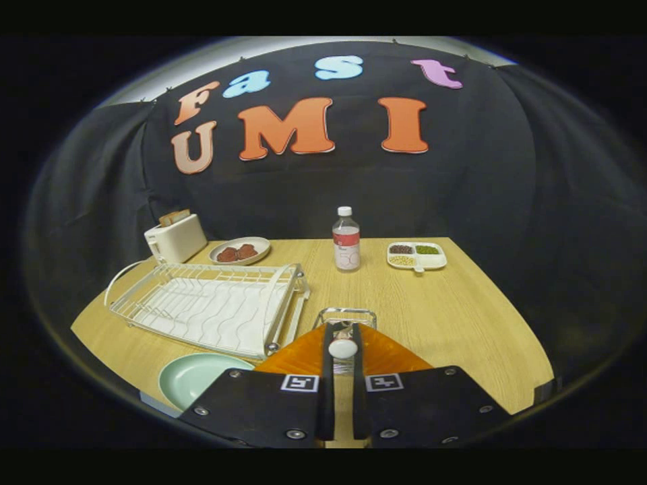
Question: Need depth of the spoon near 342,348 from the camera. I need it in cm.
Answer: Around 9.9 centimeters

Question: For my depth test, please say which of the toaster near 175,237 and the spot at pixel 272,312 is the farther object.
Answer: The toaster near 175,237

Question: Judge whether the pale green plate near 195,377 lies more than 10 centimeters away from the camera. Answer yes or no.
Answer: Yes

Question: Depth reading at the spot at pixel 447,290? I need it in cm.
Answer: Around 41.5 centimeters

